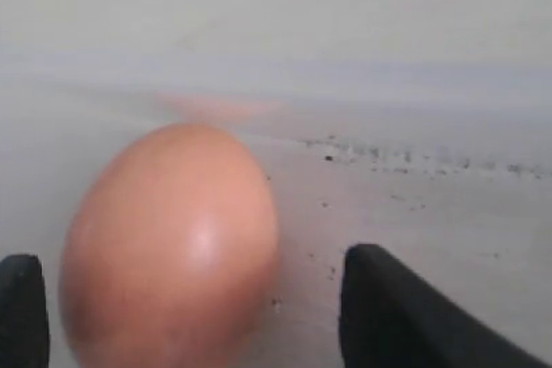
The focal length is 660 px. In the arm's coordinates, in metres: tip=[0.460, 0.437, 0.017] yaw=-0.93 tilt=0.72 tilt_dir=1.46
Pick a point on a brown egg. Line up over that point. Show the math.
Brown egg: at (172, 255)
Going straight down, the gripper lands at: (191, 301)
Offset right in the image ≈ 0.002 m
Offset up in the image ≈ 0.009 m
Image right, in the arm's axes = (cos(yaw), sin(yaw)) = (cos(-0.93), sin(-0.93)) = (0.598, -0.802)
Image up, in the arm's axes = (-sin(yaw), cos(yaw)) = (0.802, 0.598)
Move = offset right × image right + offset up × image up = 0.002 × (0.598, -0.802) + 0.009 × (0.802, 0.598) = (0.008, 0.004) m
Goal = tip + move = (0.460, 0.437) + (0.008, 0.004) = (0.468, 0.441) m
Length of the move = √(0.008² + 0.004²) = 0.009 m
Lined up before moving (within 0.02 m)? 0.009 < 0.02, so yes
